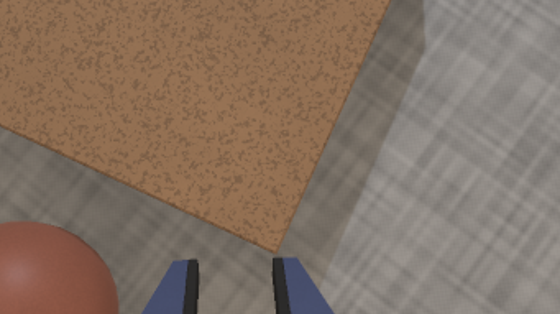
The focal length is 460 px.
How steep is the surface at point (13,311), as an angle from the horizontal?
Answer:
24°
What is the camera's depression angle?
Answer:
78°
